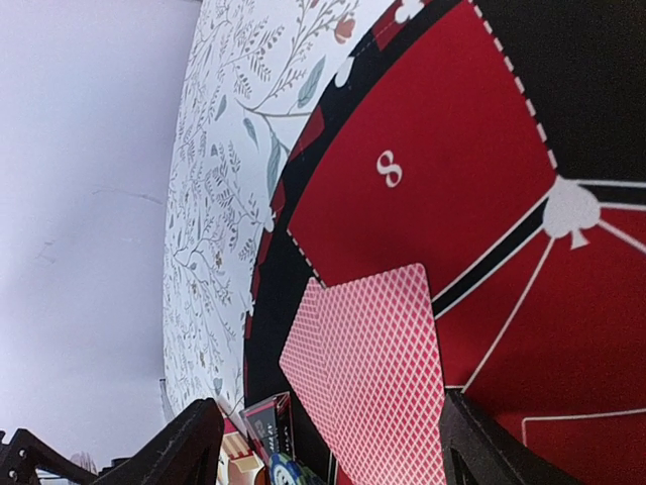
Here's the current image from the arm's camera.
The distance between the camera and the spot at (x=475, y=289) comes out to 9.1 centimeters.
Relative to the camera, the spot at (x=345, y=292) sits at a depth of 13.8 centimeters.
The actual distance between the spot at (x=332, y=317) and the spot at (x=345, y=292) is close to 1.5 centimeters.
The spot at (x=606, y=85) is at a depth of 5.8 centimeters.
